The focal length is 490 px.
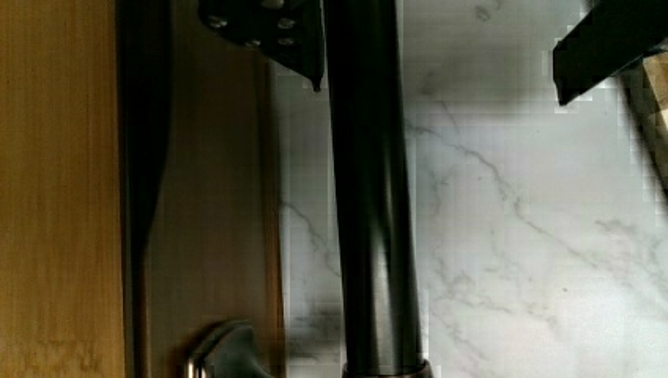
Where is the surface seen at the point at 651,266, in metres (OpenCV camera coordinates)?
(0.128, 0.034, 0.201)

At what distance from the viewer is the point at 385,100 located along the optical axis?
5.43 inches

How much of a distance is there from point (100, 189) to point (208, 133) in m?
0.054

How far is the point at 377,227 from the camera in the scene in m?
0.135

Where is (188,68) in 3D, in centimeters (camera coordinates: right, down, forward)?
(-4.3, -3.2, 13.6)

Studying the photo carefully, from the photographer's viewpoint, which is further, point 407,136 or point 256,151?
point 407,136

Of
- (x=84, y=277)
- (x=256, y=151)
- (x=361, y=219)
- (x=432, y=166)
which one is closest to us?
(x=84, y=277)

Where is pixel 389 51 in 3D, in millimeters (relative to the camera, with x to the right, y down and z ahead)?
(14, -38, 140)

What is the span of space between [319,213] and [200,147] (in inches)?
3.60

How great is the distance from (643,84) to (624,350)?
109mm

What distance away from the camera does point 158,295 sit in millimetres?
110

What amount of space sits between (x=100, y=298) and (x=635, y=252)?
0.658ft

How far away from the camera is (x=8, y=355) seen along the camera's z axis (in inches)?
3.83

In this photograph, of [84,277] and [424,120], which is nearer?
[84,277]

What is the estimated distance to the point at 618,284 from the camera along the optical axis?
203mm

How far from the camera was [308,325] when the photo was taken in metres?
0.219

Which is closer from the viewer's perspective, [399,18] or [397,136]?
[397,136]

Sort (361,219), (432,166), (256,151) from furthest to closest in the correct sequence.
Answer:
(432,166)
(256,151)
(361,219)

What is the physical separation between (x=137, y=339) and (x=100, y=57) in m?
0.058

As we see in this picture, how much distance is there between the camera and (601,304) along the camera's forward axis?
8.00 inches

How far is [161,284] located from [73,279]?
0.020m

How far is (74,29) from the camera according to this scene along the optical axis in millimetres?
101

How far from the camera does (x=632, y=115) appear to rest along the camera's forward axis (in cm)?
20.5
